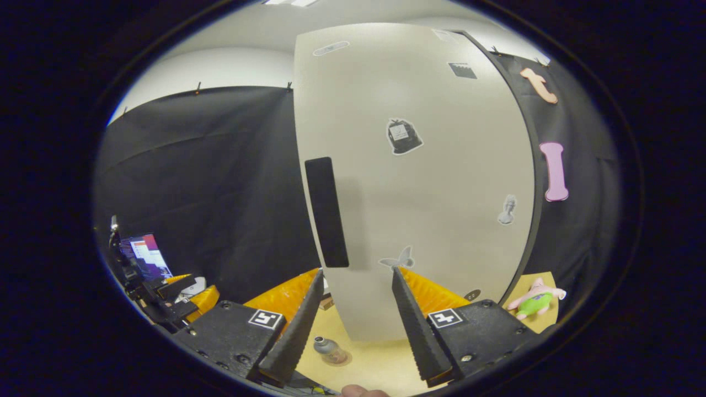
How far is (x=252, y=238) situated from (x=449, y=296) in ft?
2.85

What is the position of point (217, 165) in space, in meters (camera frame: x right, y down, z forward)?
(-0.726, -0.223, 0.708)

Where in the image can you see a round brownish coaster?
(336, 357)

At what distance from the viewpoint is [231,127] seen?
708 mm

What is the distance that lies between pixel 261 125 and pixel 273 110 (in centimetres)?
13.0

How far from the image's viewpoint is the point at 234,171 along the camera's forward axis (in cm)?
73.3

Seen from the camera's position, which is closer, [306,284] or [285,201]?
[306,284]

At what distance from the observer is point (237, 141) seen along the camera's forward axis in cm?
72.4

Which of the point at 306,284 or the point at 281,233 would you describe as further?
the point at 281,233

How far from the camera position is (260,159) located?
0.73m

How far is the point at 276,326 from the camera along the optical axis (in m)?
0.06

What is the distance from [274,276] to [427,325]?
34.79 inches

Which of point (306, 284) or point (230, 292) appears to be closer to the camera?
point (306, 284)

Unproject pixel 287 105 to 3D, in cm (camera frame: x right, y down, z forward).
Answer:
(-36.7, -60.9, 78.8)

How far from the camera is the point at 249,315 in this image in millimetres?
62

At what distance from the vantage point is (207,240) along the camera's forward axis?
26.46 inches

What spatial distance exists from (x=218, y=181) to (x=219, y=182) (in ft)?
0.03

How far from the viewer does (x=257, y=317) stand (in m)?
0.06
